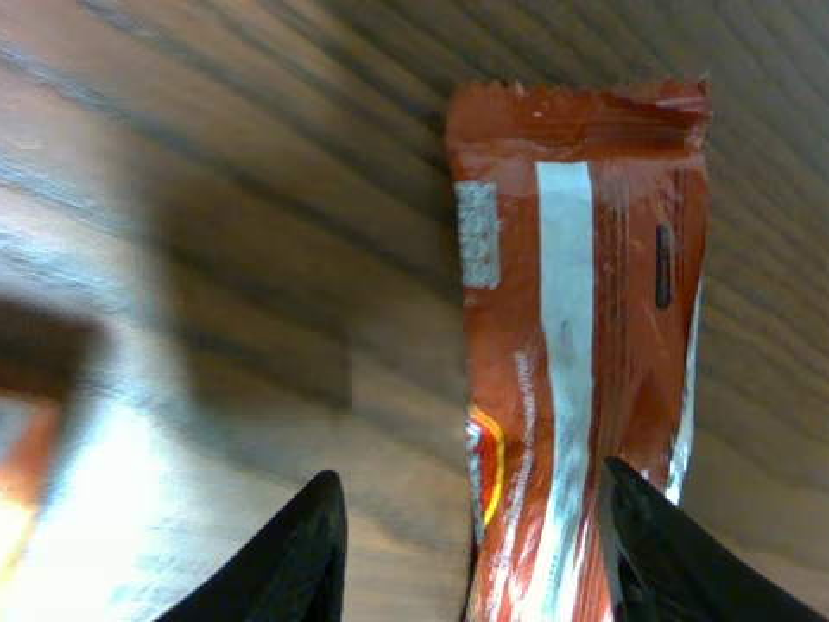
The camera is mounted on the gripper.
By how much, and which way, is the orange packet at (575, 161) off to the side of the gripper? Something like 2.3 centimeters to the right.
how far is the orange packet at (575, 161) off the gripper line vertically in the hand cam 5.2 centimeters up in the tool frame.
how far do I still have to push forward to be even with the orange packet at (575, 161) 3.8 centimeters ahead.
